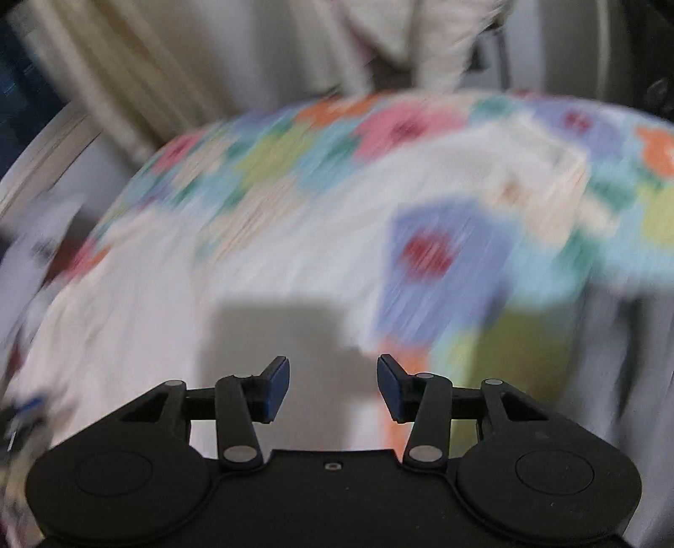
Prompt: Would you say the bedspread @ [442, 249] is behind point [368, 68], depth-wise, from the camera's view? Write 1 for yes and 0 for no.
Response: 0

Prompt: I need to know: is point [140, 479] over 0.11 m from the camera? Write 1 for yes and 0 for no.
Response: 0

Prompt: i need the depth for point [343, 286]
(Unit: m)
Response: 0.273 m.

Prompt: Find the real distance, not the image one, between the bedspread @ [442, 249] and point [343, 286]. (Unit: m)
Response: 0.094 m.

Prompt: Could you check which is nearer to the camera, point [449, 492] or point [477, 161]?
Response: Point [449, 492].

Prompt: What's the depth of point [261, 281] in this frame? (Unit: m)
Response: 0.304 m.

